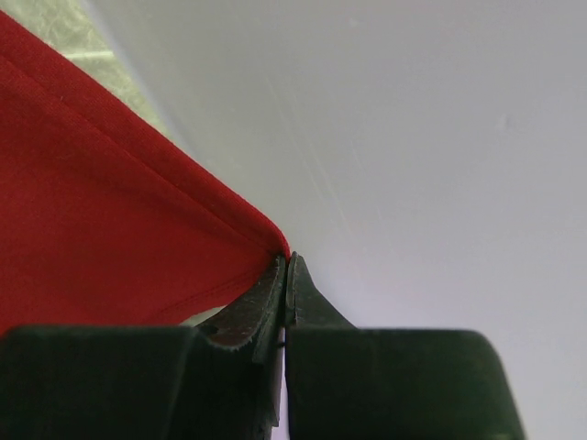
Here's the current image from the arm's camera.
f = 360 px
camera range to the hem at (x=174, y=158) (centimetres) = 15
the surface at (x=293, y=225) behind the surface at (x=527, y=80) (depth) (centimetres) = 7
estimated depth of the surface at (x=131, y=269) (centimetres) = 19
